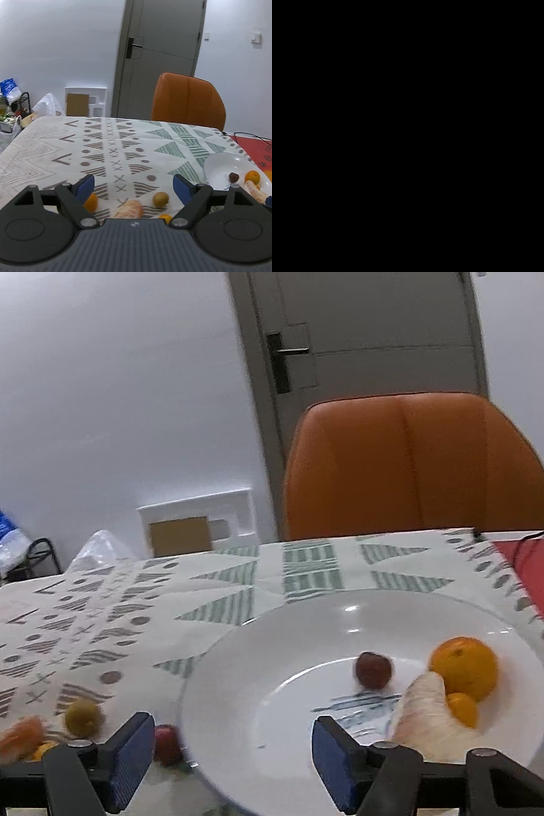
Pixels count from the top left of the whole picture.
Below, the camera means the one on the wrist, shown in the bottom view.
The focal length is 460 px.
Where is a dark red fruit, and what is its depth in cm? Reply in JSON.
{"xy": [373, 670], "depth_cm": 26.8}
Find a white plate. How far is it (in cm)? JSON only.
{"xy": [262, 700], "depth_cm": 28.6}
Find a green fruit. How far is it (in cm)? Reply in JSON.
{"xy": [84, 716], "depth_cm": 29.1}
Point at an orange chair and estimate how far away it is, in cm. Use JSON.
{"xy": [415, 466], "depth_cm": 72.7}
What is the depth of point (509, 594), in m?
0.32
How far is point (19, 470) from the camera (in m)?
1.81
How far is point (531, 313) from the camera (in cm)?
86.9
